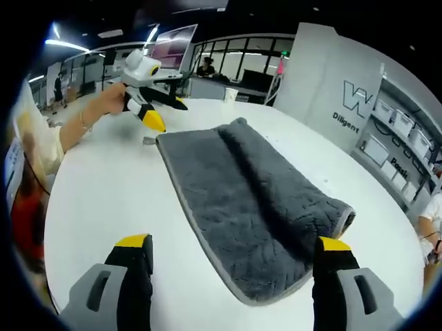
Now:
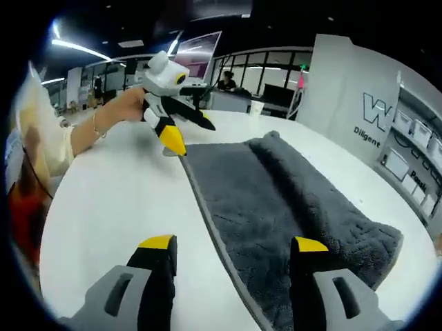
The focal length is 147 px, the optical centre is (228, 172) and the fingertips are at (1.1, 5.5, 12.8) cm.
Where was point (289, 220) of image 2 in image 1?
[247, 196]
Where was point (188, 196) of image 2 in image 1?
[165, 182]
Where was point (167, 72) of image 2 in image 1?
[143, 67]
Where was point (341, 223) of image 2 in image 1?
[293, 196]
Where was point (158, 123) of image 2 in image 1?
[140, 110]
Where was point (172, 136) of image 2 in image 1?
[153, 119]
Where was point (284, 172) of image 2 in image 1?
[243, 154]
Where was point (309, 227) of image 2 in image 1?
[262, 199]
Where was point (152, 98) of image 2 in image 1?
[132, 90]
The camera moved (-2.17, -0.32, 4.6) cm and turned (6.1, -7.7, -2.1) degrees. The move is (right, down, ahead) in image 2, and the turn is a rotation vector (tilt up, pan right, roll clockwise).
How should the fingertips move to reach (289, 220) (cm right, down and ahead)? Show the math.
In image 1: (247, 196)
Lens distortion: too large to triangulate
Depth by eye ≈ 16.0 cm
Right of the camera ≈ 7.3 cm
Down from the camera ≈ 5.8 cm
From the fingertips = (right, down, depth) − fingertips = (7.3, 5.8, 16.0) − (1.1, 5.5, 12.8) = (6.2, 0.3, 3.2) cm
Would the fingertips close on that exact spot? no
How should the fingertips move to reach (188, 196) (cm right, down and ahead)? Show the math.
In image 1: (165, 182)
Lens distortion: small
Corrected for the turn = (165, 182) rotated by (-6.1, 7.7, 2.1) degrees = (186, 195)
Disparity in x = 186 − 188 = -2 px, too small to triangulate
Depth by eye ≈ 18.5 cm
Right of the camera ≈ -5.2 cm
Down from the camera ≈ 3.2 cm
From the fingertips = (right, down, depth) − fingertips = (-5.2, 3.2, 18.5) − (1.1, 5.5, 12.8) = (-6.3, -2.3, 5.7) cm
Would the fingertips close on that exact spot? no
